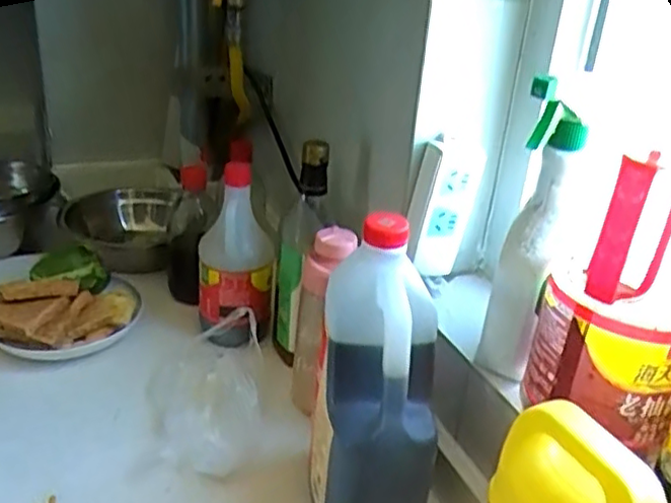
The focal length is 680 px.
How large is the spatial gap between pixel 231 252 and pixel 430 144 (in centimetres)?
26.5

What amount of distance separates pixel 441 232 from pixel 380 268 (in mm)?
171

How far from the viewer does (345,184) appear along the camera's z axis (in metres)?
0.77

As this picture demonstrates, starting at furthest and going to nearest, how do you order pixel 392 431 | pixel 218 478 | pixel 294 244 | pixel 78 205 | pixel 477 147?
pixel 78 205
pixel 294 244
pixel 477 147
pixel 218 478
pixel 392 431

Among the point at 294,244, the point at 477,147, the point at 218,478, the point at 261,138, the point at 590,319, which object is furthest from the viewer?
the point at 261,138

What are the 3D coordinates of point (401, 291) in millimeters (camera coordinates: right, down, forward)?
(50, 30, 510)

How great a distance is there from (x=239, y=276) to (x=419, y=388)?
32.3cm

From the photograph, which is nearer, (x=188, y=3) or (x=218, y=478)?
(x=218, y=478)

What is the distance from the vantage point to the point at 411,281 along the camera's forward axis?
52.1 cm

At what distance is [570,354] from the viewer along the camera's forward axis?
0.47 meters

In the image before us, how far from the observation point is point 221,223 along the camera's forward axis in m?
0.77

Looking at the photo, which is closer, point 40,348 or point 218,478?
point 218,478

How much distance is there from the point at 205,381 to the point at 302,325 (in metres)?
0.12

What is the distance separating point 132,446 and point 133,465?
23mm

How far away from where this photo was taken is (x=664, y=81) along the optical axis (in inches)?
26.19

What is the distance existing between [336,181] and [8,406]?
0.46m

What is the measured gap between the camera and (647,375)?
1.453 ft

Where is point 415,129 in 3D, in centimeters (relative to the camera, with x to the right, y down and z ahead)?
(7.6, -11.7, 64.6)

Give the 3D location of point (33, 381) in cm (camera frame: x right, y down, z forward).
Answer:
(-35.2, 15.2, 78.9)

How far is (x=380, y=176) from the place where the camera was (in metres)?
0.71

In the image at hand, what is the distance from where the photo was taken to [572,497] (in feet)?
1.25

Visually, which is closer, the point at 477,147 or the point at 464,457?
the point at 464,457

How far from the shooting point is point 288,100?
97.4 cm
